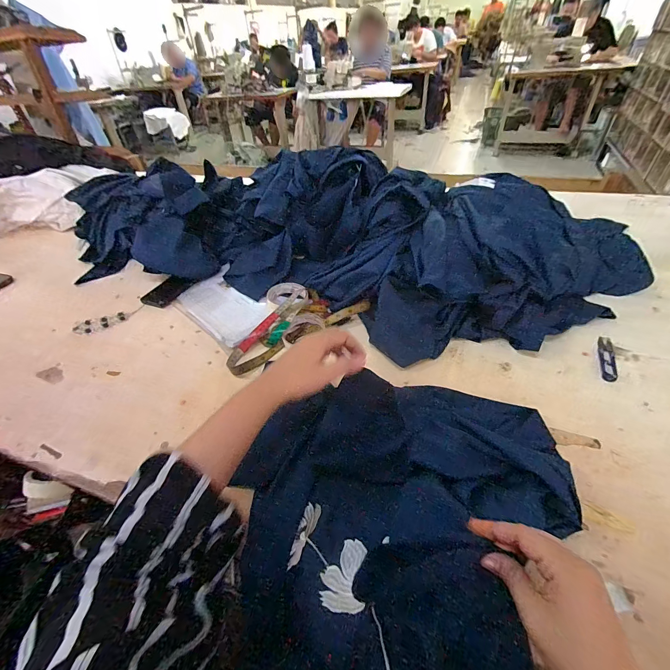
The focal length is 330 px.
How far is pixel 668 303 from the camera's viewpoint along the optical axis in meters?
0.636

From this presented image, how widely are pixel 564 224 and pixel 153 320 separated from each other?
36.74 inches

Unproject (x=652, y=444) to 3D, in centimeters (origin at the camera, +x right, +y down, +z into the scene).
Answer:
(42.1, 14.5, 44.1)

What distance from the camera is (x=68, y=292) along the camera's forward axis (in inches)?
33.35

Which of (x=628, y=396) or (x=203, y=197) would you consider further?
(x=203, y=197)

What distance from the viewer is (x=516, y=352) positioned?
575mm

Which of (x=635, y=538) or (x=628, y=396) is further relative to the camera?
(x=628, y=396)

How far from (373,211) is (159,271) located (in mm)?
539

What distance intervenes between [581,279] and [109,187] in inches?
48.83

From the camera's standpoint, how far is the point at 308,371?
0.367 metres

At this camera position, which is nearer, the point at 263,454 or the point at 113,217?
the point at 263,454

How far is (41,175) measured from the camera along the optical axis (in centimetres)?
111.6

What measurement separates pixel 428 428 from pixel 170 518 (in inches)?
11.71

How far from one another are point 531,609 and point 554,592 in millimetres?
22

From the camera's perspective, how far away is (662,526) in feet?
1.221

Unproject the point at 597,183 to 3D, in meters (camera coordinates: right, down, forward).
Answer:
(0.986, -0.571, 1.248)

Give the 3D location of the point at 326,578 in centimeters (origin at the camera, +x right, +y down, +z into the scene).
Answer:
(-0.8, 24.6, 33.6)

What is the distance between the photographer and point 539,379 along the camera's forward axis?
0.531m

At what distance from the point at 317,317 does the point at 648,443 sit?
0.533 m

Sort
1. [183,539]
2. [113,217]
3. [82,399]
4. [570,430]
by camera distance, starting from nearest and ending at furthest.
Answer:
1. [183,539]
2. [570,430]
3. [82,399]
4. [113,217]

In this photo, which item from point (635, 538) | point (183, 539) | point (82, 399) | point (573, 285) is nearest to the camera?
point (183, 539)

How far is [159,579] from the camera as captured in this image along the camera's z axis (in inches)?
11.40

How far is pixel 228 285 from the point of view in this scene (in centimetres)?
78.0
